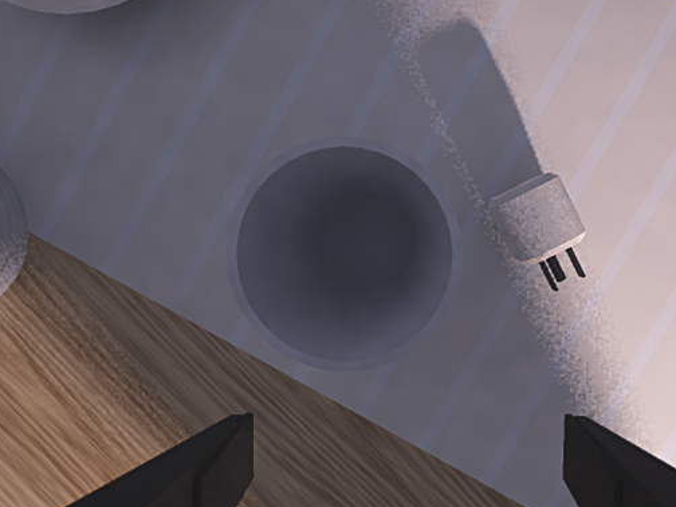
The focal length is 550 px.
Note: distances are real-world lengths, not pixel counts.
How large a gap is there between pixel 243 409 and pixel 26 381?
0.336 feet

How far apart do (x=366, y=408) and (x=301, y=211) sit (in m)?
0.10

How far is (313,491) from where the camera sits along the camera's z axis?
0.27m

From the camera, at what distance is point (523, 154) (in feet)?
0.79

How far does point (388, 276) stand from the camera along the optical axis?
250 millimetres

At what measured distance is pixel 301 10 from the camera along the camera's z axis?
25.1 cm

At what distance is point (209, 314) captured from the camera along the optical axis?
26.7cm

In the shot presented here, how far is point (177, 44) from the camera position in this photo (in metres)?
0.26

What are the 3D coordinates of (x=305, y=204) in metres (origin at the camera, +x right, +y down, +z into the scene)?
(-0.011, -0.018, 0.212)

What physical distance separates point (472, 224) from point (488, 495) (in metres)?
0.13

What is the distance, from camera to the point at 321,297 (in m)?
0.22

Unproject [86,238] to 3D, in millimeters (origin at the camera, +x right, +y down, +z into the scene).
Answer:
(-114, -7, 273)

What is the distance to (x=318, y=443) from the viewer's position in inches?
10.42

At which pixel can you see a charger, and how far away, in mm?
(539, 224), 206 mm
